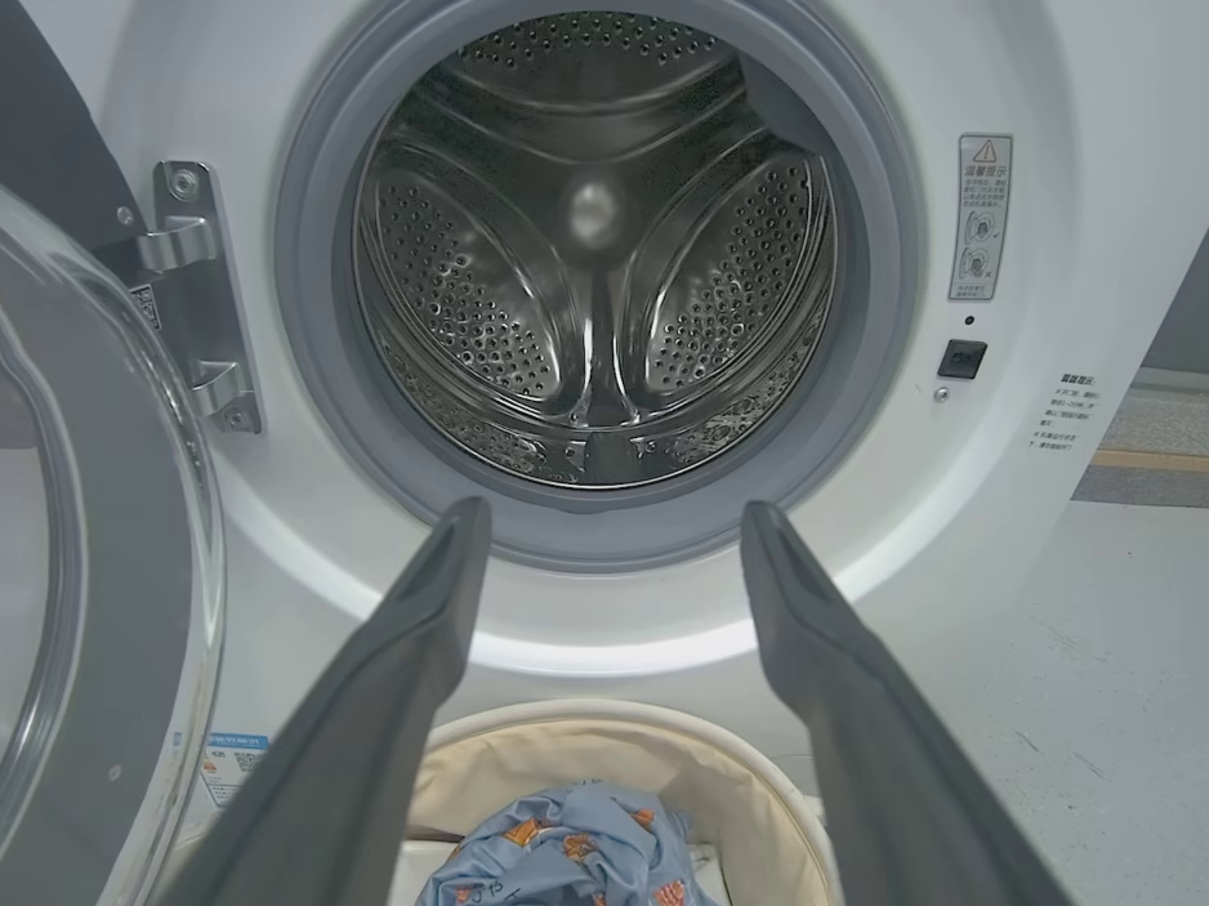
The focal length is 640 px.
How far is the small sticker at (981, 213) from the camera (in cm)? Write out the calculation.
Real size ≈ 8.0 cm
Endpoints: (975, 301), (987, 135)
Apparent size = √((987 - 975)² + (301 - 135)²) = 166 px
Distance from the camera = focal length × real size / apparent size = 640 × 8.0 / 166 = 30.8 cm
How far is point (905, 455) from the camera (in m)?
0.383
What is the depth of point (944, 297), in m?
0.330
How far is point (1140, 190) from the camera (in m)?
0.289
